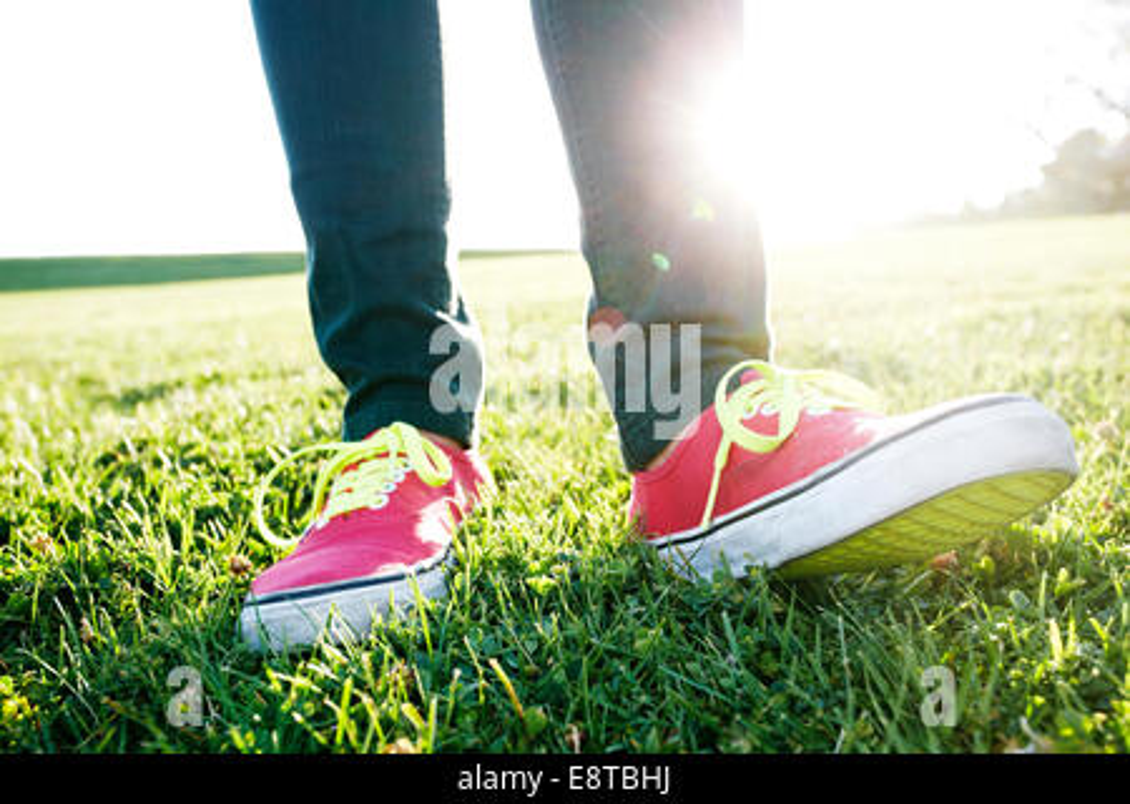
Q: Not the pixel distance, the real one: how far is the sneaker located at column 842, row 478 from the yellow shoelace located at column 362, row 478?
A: approximately 0.278 metres
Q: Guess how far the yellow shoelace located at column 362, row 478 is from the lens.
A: approximately 0.615 metres
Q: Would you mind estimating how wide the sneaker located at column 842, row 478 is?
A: approximately 0.103 metres
